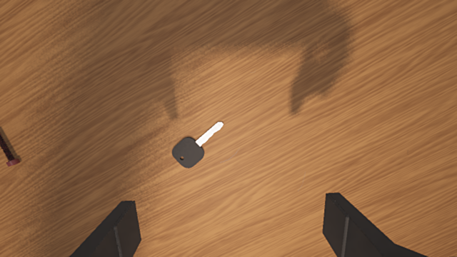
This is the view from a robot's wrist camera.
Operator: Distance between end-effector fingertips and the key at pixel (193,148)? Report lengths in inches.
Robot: 4.3 inches
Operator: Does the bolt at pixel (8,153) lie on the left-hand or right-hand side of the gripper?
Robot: left
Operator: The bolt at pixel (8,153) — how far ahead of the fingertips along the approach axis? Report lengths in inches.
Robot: 3.9 inches
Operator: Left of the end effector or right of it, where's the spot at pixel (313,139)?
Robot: right
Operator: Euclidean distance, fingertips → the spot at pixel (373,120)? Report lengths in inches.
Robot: 7.2 inches
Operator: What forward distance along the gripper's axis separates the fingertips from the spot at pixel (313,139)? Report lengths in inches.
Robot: 4.2 inches
